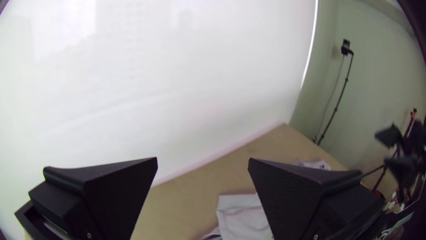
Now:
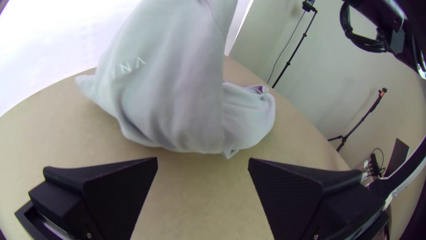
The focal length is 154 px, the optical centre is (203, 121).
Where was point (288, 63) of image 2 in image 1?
[336, 109]
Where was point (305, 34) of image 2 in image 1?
[346, 79]
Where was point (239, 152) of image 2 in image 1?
hidden
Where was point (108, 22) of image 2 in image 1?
[224, 127]
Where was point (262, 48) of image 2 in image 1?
[313, 102]
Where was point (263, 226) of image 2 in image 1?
out of view
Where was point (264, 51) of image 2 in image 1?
[315, 103]
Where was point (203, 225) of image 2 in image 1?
out of view
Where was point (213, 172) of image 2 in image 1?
hidden
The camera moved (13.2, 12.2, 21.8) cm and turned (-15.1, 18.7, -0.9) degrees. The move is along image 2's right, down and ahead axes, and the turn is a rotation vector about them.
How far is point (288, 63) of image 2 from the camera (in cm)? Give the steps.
Same point in image 1: (336, 109)
Lens distortion: too large to triangulate
Estimated depth ≈ 115.9 cm
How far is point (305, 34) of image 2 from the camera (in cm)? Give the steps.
Same point in image 1: (346, 79)
Lens distortion: too large to triangulate
Estimated depth ≈ 94.1 cm
